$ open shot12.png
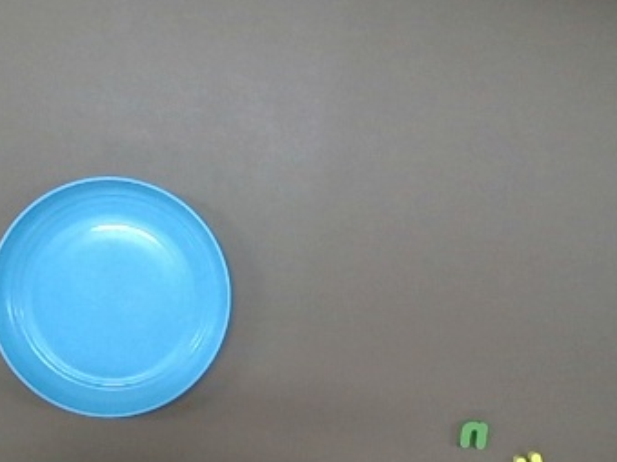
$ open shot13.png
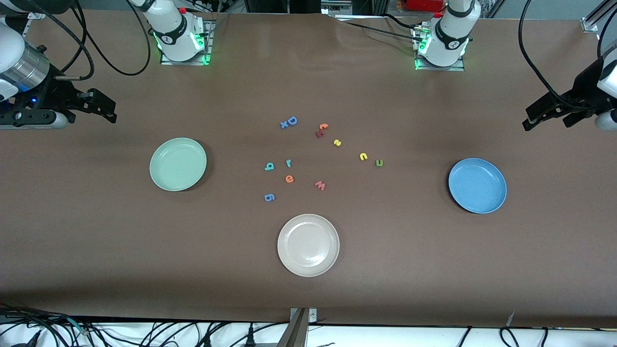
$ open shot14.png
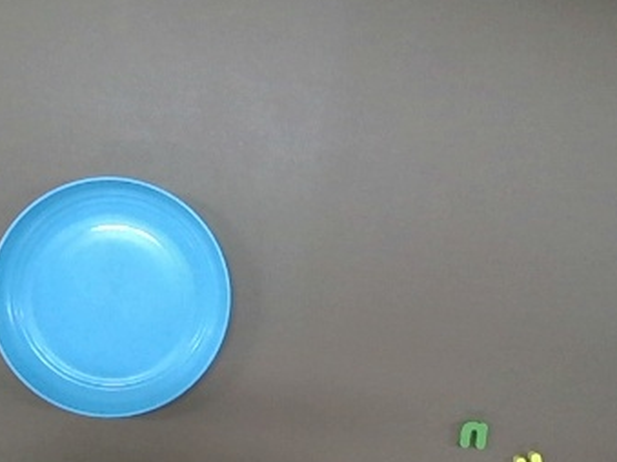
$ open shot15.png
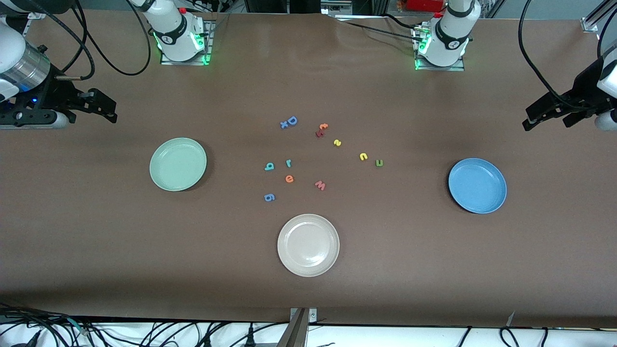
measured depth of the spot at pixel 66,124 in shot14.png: 58cm
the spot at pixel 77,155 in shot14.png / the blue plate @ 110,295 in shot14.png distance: 12cm
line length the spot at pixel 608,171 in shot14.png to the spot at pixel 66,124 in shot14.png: 47cm
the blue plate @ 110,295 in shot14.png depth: 58cm
